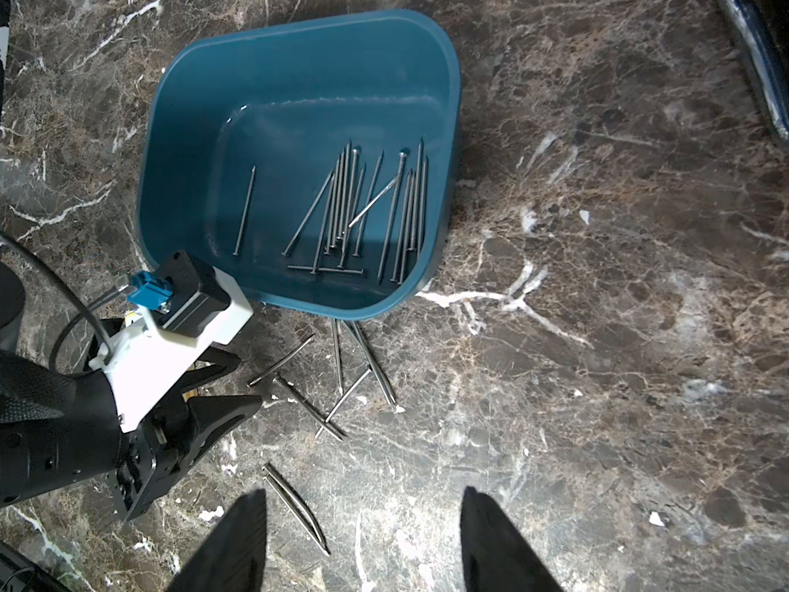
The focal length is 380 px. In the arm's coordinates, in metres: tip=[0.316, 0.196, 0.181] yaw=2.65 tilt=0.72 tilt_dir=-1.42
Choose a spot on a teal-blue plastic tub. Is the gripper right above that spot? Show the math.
Teal-blue plastic tub: at (267, 98)
Where the gripper would land: (484, 400)
Offset right in the picture: about -0.168 m
Offset up in the picture: about 0.221 m
Picture right, in the arm's axes = (cos(yaw), sin(yaw)) = (cos(2.65), sin(2.65)) = (-0.882, 0.472)
Picture up, in the arm's axes = (-sin(yaw), cos(yaw)) = (-0.472, -0.882)
Move = offset right * picture right + offset up * picture up = -0.168 * (-0.882, 0.472) + 0.221 * (-0.472, -0.882) = (0.044, -0.274) m
New position = tip + move = (0.316, 0.196) + (0.044, -0.274) = (0.360, -0.078) m
Length of the move = sqrt(0.044^2 + (-0.274)^2) = 0.278 m
Lined up (within 0.02 m)? 0.278 >= 0.02, so no
